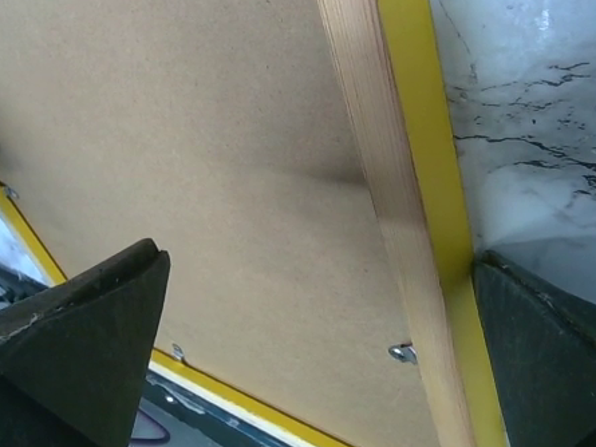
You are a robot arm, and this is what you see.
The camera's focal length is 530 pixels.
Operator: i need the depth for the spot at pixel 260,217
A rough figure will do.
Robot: 19 cm
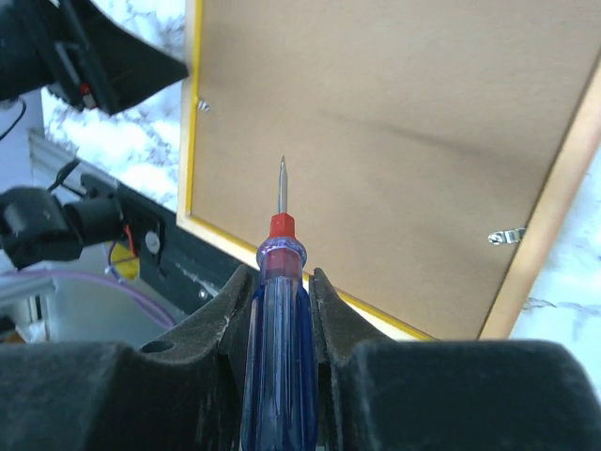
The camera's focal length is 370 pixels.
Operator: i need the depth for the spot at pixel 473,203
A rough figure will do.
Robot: 24 cm
